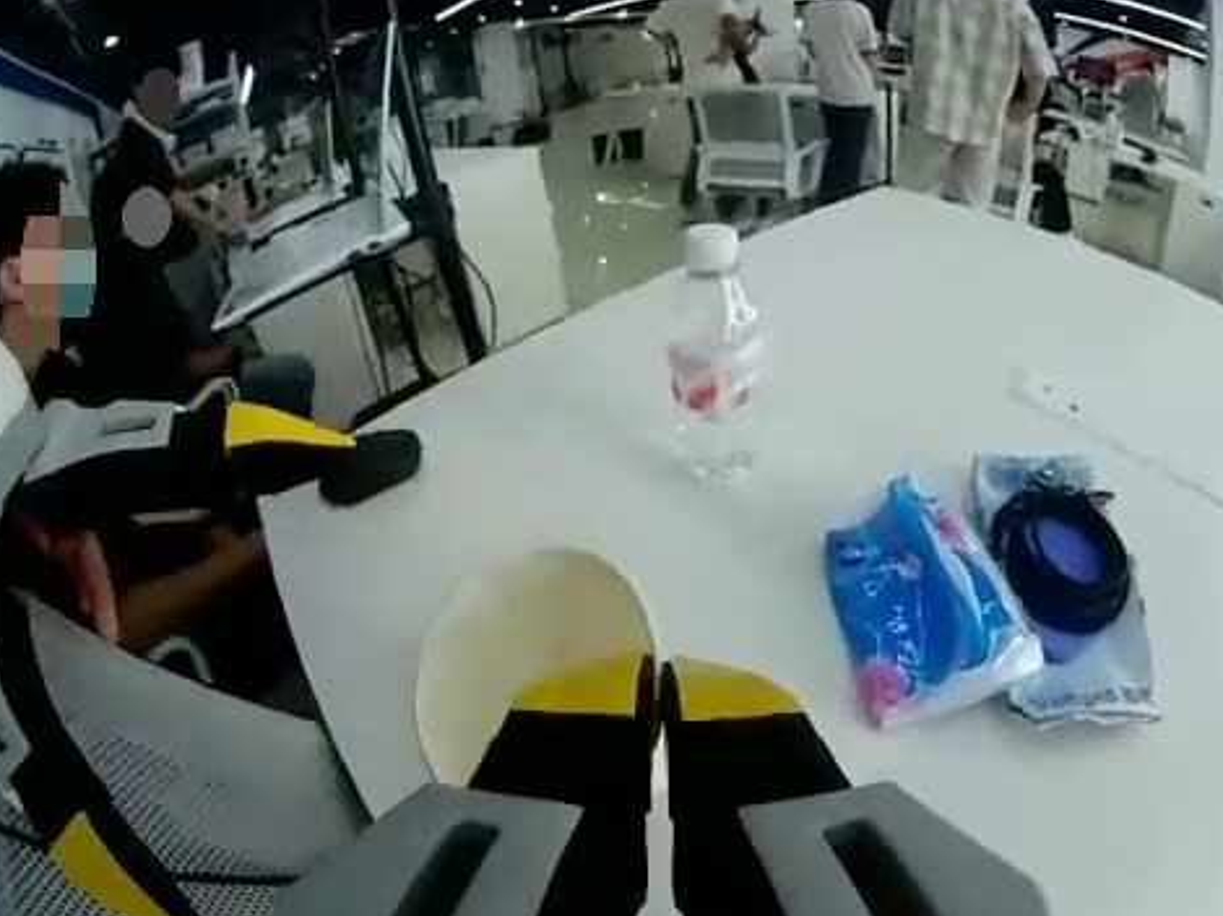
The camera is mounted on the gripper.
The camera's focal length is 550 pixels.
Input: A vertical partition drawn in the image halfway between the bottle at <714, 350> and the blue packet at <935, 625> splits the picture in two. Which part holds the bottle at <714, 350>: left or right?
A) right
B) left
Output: B) left
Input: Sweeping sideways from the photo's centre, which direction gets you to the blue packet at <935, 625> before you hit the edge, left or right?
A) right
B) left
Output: A) right
